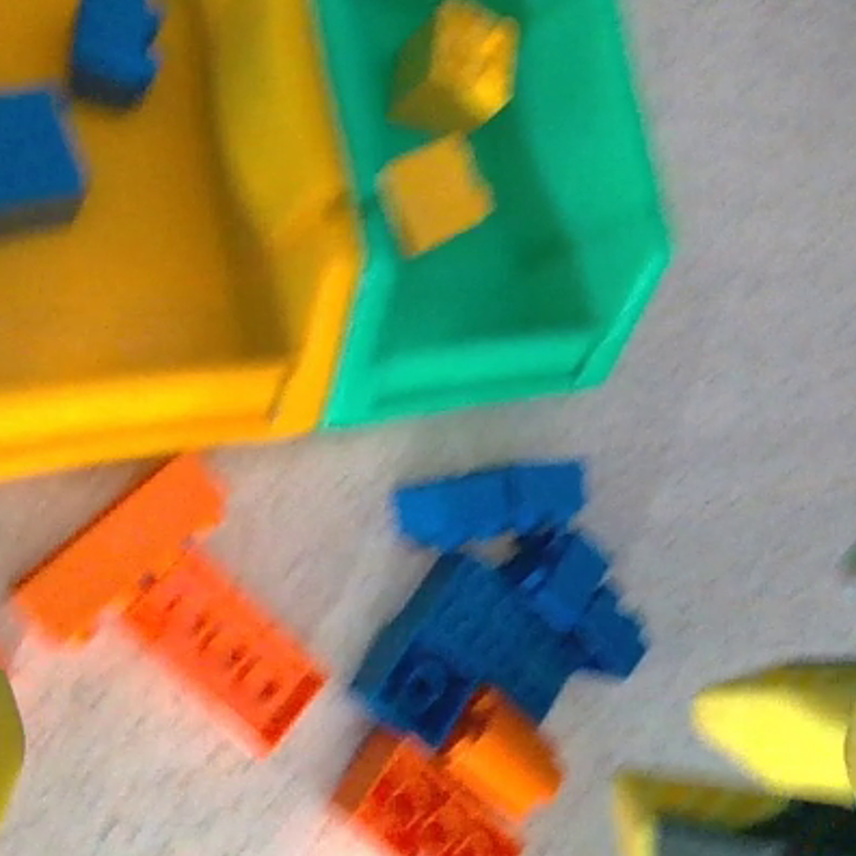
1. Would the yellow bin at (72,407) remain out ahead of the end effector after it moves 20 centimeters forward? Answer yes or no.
no
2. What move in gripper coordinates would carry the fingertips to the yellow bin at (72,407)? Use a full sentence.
The gripper should go 95 millimeters to the left, 28 millimeters down and 128 millimeters forward.
